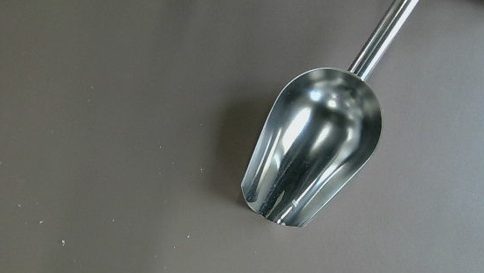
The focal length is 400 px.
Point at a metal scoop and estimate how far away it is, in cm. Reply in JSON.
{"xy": [321, 132], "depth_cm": 36.3}
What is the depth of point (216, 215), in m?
0.378
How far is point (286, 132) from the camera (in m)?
0.360
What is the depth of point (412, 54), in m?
0.394
